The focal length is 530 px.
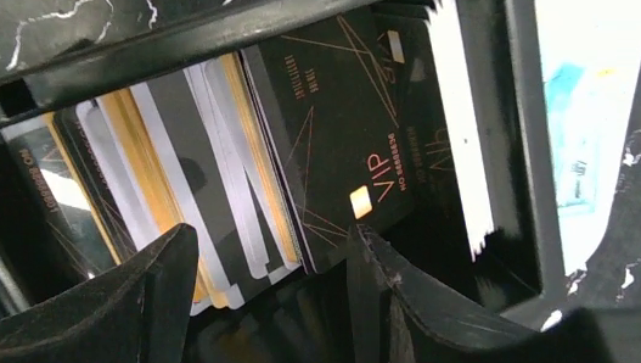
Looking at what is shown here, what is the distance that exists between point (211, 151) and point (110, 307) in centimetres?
9.8

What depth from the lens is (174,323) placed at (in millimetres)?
119

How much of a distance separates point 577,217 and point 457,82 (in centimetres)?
12.1

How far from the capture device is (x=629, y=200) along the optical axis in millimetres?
275

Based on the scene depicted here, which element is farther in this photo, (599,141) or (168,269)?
(599,141)

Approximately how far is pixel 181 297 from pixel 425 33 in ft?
0.333

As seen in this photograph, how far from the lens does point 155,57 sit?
11.3 cm

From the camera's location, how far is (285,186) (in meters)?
0.187

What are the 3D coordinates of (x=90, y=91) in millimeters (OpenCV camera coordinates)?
(-49, -19, 110)

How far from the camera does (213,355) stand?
0.598 ft

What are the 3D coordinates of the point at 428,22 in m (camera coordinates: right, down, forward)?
(0.031, -0.046, 0.154)

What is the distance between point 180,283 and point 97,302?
1.54 inches

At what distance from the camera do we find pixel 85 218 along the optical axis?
7.42 inches

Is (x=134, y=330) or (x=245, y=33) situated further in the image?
(x=245, y=33)

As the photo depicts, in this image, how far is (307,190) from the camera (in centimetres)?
18.9

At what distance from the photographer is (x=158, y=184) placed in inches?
6.89

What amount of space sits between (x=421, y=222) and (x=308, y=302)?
0.056m

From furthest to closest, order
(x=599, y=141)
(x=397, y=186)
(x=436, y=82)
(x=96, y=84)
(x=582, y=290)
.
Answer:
(x=582, y=290)
(x=599, y=141)
(x=397, y=186)
(x=436, y=82)
(x=96, y=84)

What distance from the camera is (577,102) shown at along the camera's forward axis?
23.0 centimetres

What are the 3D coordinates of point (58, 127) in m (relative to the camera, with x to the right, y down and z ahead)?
(-0.083, -0.017, 0.163)

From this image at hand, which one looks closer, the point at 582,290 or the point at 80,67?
the point at 80,67

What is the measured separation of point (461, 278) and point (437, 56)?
0.253 ft

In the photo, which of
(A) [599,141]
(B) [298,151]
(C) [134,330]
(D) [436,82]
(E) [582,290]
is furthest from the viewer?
(E) [582,290]
